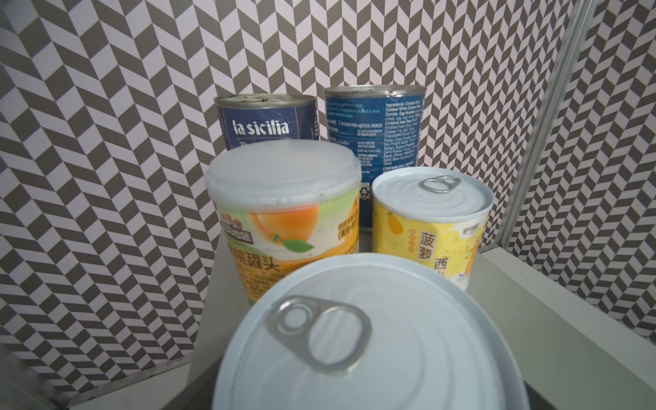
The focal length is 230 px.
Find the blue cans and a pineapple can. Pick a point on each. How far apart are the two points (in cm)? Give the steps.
Blue cans: pixel (372, 124), depth: about 17.0 cm
Pineapple can: pixel (429, 219), depth: about 12.1 cm
Gap in the image plane: about 7.2 cm
Depth gap = 17.0 - 12.1 = 4.9 cm
Total distance = sqrt(gap in the image plane^2 + depth gap^2) = sqrt(7.2^2 + 4.9^2) = 8.7 cm
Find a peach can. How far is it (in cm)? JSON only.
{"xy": [284, 213], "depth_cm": 9.4}
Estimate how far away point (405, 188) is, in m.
0.155
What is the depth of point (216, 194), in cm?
9.8
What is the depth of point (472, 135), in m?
0.572
